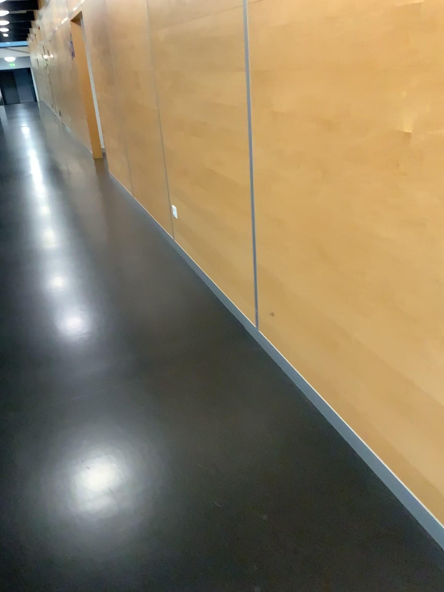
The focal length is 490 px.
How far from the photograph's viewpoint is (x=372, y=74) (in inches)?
52.7

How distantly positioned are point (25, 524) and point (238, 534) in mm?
720

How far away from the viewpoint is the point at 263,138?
2.06m

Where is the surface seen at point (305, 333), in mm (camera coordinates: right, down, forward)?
(356, 184, 2074)

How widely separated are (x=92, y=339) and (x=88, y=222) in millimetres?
2410

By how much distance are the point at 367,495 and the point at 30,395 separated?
1.55 metres

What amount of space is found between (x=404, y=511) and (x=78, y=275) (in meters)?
2.75

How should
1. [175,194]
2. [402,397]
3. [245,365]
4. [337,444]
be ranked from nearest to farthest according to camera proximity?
1. [402,397]
2. [337,444]
3. [245,365]
4. [175,194]

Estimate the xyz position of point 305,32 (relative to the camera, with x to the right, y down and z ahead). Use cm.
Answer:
(27, -84, 160)

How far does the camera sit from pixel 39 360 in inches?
102

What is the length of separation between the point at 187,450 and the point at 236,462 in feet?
0.66

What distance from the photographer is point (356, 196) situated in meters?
1.53

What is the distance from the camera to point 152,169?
408 centimetres

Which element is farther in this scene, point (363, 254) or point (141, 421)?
point (141, 421)

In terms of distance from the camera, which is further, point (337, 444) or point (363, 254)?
point (337, 444)

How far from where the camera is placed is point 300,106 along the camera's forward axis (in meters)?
1.73

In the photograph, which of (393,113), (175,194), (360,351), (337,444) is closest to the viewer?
(393,113)

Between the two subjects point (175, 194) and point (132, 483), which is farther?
point (175, 194)

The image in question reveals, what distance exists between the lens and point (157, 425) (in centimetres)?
207

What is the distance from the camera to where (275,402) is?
216 cm

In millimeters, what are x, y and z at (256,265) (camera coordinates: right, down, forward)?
(177, -117, 2438)

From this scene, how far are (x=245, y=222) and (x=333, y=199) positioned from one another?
32.6 inches

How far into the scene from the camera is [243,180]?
236 centimetres
